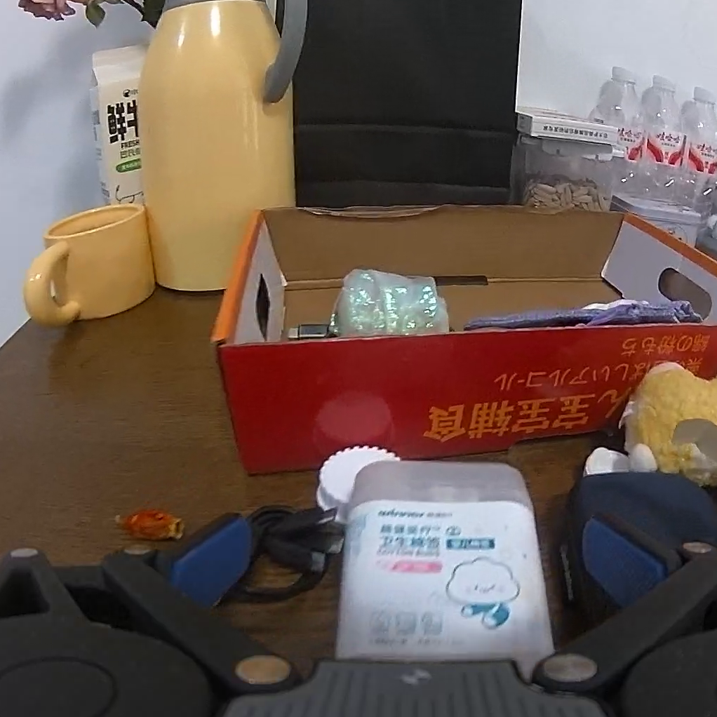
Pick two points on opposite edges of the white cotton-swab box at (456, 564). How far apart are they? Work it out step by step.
True span: about 6.2 cm
Edges: (342, 562), (541, 567)
Apparent span = sqrt((541 - 342)^2 + (567 - 562)^2) = 199 px
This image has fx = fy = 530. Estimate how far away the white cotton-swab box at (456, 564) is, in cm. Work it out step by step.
Distance = focal length * true span / apparent span = 530 * 6.2 / 199 = 16.5 cm
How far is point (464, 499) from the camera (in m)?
0.17
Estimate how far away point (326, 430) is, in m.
0.23
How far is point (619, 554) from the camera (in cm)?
11.8
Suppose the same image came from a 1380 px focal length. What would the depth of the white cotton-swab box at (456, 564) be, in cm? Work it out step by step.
Distance = focal length * true span / apparent span = 1380 * 6.2 / 199 = 43.0 cm
